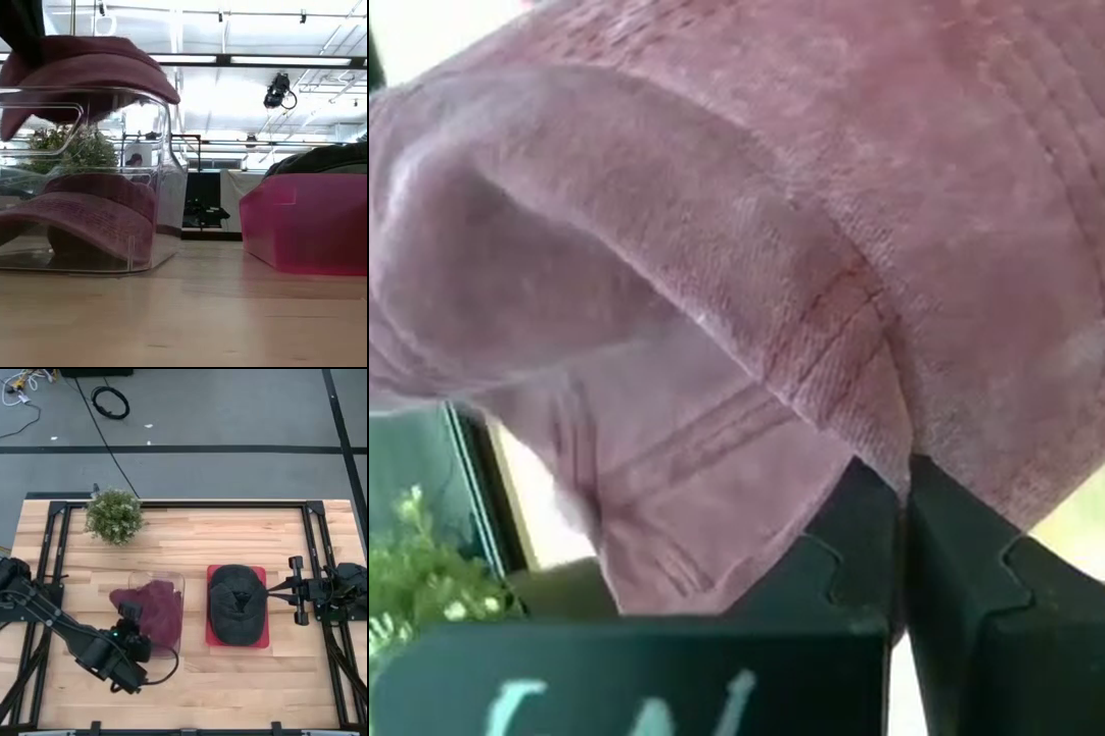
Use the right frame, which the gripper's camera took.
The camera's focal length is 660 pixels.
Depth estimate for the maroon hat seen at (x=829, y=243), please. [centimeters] 9.9 centimeters.
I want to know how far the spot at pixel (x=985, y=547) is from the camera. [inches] 2.7 inches.
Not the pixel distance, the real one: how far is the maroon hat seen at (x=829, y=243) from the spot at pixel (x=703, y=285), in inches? 0.8 inches.
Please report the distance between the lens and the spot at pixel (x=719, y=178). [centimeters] 10.0 centimeters.
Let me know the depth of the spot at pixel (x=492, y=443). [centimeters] 55.0 centimeters.
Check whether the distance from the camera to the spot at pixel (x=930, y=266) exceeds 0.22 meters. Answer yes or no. No.
